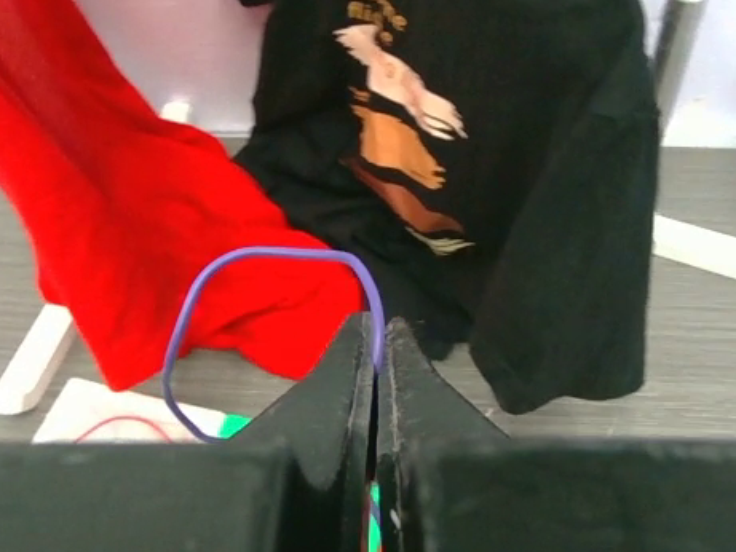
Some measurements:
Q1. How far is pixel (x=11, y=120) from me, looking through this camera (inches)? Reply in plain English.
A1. The camera sees pixel (x=11, y=120) at a depth of 12.2 inches.

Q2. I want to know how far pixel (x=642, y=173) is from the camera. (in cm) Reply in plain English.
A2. In this image, the depth of pixel (x=642, y=173) is roughly 28.3 centimeters.

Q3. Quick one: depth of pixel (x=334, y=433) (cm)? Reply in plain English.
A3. From the viewpoint of this photo, pixel (x=334, y=433) is 8.4 centimeters away.

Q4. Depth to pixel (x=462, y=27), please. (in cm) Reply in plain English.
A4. Pixel (x=462, y=27) has a depth from the camera of 35.4 centimeters.

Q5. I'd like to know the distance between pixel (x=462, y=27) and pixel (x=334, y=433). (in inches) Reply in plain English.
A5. The estimated distance from pixel (x=334, y=433) to pixel (x=462, y=27) is 12.3 inches.

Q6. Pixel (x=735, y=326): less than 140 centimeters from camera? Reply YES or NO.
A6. YES

